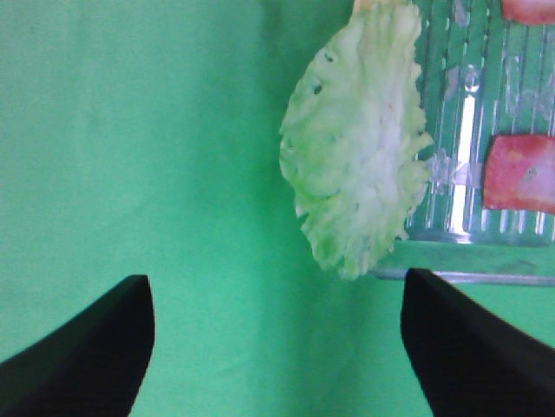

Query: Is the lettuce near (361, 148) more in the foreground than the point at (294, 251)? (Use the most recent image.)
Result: yes
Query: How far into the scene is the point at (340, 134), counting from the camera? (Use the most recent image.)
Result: 17.4 cm
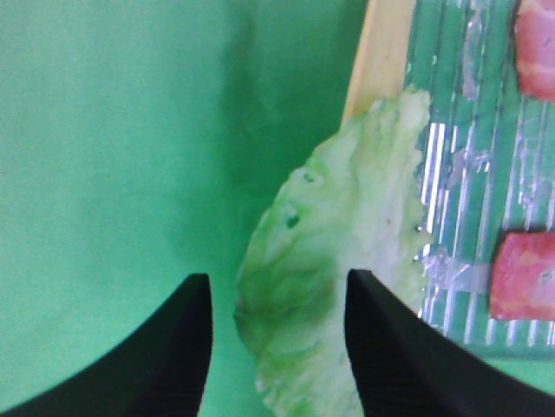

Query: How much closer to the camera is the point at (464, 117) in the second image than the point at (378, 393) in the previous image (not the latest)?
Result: 6.6 cm
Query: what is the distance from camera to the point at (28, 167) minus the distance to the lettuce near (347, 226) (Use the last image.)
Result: 5.3 cm
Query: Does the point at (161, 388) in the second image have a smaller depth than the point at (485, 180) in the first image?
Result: yes
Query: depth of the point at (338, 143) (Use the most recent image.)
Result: 11.2 cm
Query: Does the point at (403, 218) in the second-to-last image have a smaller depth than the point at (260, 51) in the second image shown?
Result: no
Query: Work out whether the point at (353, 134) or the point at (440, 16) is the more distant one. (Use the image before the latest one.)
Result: the point at (440, 16)
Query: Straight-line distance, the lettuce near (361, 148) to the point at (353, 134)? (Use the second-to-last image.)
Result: 0.9 cm
